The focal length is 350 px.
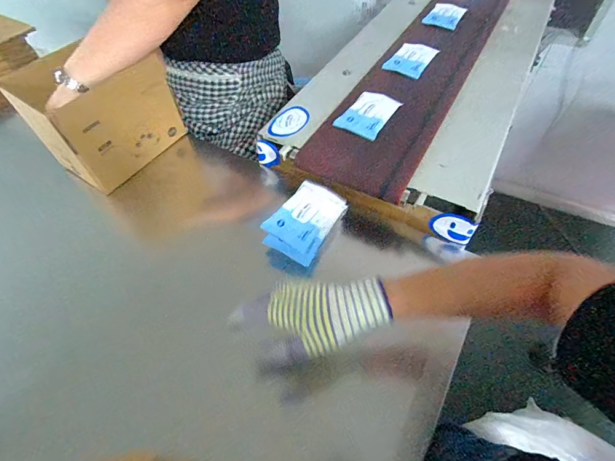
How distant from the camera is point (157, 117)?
0.732 metres

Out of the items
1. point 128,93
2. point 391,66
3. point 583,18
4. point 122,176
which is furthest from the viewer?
point 583,18

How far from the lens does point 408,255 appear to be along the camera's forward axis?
68.7 centimetres

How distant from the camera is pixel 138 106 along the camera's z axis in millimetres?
684

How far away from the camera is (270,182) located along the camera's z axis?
0.791 metres

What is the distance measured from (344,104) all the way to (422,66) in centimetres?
26.4

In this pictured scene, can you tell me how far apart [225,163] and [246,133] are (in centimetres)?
11.3

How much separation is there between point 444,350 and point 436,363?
0.089 ft

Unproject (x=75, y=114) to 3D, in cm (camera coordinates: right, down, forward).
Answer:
(-39.5, -19.9, 59.2)

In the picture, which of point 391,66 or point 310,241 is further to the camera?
point 391,66

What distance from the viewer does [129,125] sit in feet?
2.249

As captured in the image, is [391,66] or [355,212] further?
[391,66]

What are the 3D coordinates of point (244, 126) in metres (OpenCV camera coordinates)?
(-0.162, -0.266, 0.892)

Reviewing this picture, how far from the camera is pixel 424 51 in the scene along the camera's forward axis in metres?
0.875

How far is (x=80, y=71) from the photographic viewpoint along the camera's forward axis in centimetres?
58.9

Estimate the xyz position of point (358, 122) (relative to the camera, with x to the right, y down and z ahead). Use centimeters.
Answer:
(10.0, -21.1, 67.4)

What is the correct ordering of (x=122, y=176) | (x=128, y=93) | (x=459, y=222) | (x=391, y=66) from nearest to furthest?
(x=459, y=222)
(x=128, y=93)
(x=122, y=176)
(x=391, y=66)

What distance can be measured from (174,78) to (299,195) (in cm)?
55.9

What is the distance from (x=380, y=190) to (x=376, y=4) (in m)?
1.338

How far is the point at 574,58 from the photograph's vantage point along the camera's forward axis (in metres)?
1.478

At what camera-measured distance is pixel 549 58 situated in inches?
61.43

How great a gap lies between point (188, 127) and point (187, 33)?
21.9cm
